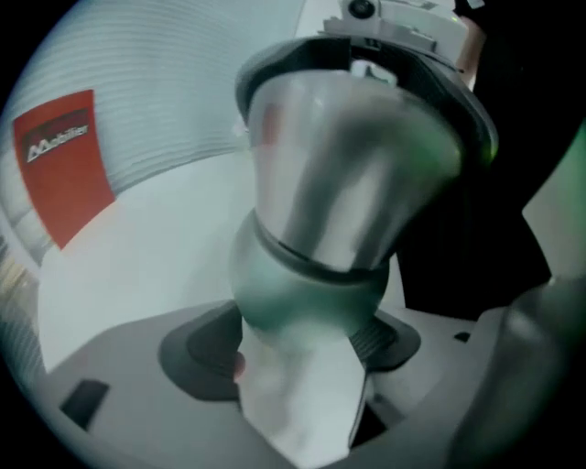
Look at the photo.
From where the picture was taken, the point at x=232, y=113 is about 42.3 cm away.
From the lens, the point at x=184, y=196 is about 23.6 cm away.
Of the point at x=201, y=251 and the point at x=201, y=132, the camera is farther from the point at x=201, y=132.
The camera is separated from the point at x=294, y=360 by 10.6 cm.
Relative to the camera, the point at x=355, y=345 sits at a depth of 6.9 cm.
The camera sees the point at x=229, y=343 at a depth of 6.2 cm.
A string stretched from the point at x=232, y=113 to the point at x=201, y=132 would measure 15.7 cm.
